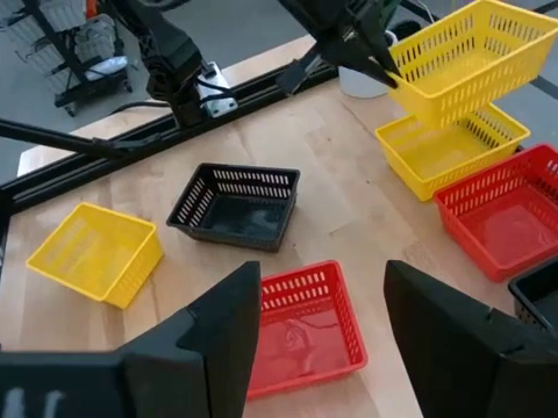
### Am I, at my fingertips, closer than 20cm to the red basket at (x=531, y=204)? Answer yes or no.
no

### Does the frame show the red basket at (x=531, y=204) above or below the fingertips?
The red basket at (x=531, y=204) appears above the fingertips in the frame.

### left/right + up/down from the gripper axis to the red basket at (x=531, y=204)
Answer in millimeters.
Go 276mm to the right and 91mm down.

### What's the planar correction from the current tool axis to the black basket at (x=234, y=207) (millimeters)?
Go 86mm to the left and 129mm down.

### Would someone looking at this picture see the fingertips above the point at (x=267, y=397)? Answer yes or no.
Yes.

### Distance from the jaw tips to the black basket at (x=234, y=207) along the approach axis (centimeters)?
Approx. 41.7cm.

